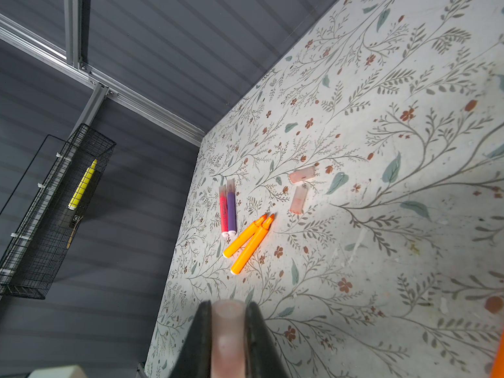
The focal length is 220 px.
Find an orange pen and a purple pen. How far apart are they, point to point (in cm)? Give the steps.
Orange pen: pixel (264, 229), depth ≈ 34.8 cm
Purple pen: pixel (229, 182), depth ≈ 51.1 cm
Gap in the image plane ≈ 9.5 cm
Depth gap = 51.1 - 34.8 = 16.3 cm
Total distance = √(gap in the image plane² + depth gap²) = √(9.5² + 16.3²) = 18.9 cm
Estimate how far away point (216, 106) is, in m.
0.764
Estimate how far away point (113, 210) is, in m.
0.670
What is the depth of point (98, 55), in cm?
66.7
